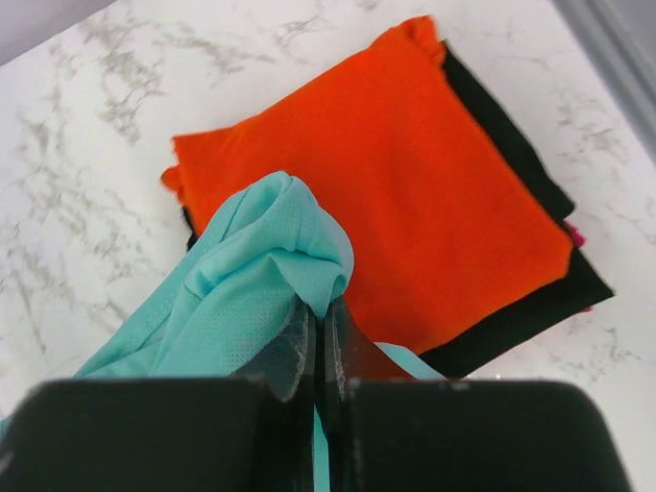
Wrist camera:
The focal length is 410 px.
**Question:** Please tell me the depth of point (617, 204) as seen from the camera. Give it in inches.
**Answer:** Roughly 12 inches

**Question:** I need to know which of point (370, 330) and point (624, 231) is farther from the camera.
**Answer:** Point (624, 231)

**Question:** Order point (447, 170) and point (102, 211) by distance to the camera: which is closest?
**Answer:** Point (447, 170)

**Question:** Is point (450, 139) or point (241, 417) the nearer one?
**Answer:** Point (241, 417)

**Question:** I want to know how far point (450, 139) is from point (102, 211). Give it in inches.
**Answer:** Roughly 12 inches

